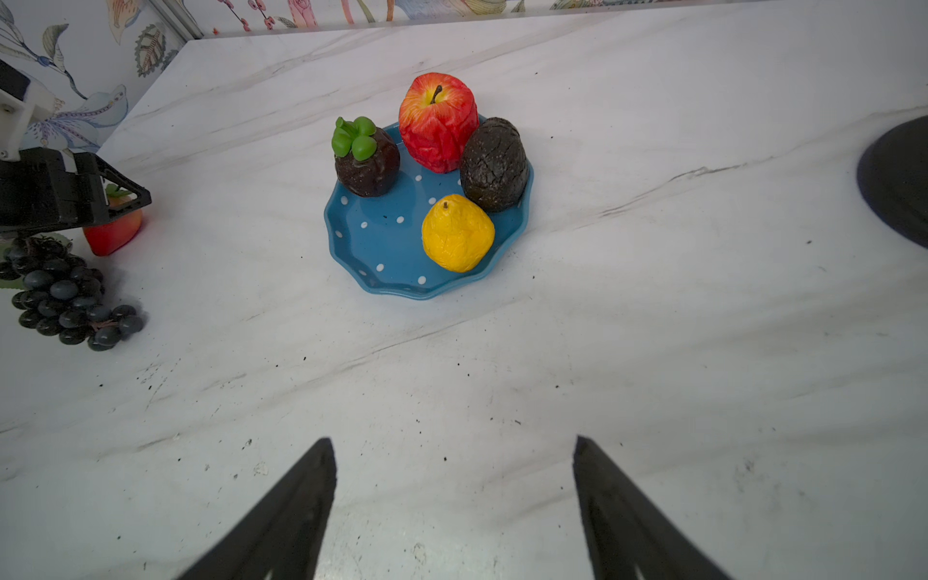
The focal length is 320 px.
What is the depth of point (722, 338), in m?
0.223
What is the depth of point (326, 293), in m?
0.309
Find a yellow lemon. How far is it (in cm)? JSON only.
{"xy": [456, 233], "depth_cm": 23.7}
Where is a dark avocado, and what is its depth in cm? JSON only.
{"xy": [495, 163], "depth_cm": 24.7}
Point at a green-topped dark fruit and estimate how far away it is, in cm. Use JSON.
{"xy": [366, 160], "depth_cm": 28.7}
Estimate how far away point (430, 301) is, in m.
0.282
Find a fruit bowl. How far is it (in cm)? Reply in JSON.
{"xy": [401, 291], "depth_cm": 26.5}
